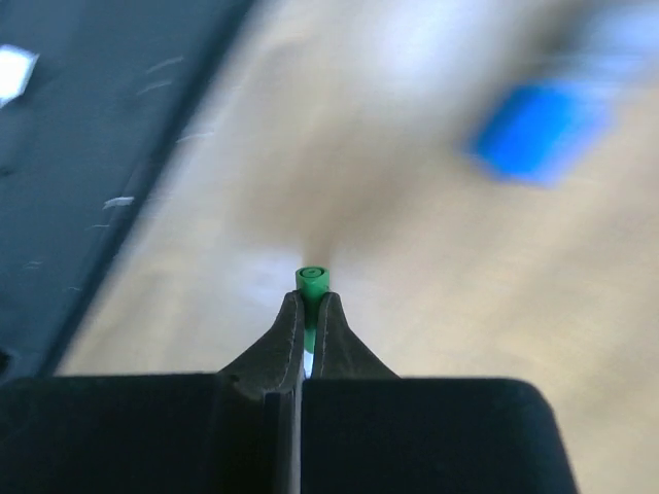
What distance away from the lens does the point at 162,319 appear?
0.185 meters

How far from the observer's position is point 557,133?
0.138 metres

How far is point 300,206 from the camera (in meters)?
0.169

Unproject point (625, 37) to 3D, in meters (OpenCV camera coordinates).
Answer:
(0.112, -0.080, 0.152)

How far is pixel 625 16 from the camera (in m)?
0.149

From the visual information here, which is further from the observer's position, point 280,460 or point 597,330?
point 597,330

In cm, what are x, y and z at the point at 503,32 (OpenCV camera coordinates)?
(6.3, -8.0, 14.8)

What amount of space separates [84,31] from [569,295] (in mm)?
233

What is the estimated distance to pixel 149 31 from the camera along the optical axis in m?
0.140

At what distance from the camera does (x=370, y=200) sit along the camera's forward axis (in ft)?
0.558

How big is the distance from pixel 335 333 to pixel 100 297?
0.130m

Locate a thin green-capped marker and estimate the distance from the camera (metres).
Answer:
[311, 279], 0.138 metres

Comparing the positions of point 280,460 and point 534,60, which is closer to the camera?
point 280,460

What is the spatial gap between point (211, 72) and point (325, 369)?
11.9cm

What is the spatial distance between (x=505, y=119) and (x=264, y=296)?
0.403 feet

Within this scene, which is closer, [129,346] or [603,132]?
[603,132]

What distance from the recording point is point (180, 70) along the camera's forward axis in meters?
0.145

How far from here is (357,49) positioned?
0.482 ft
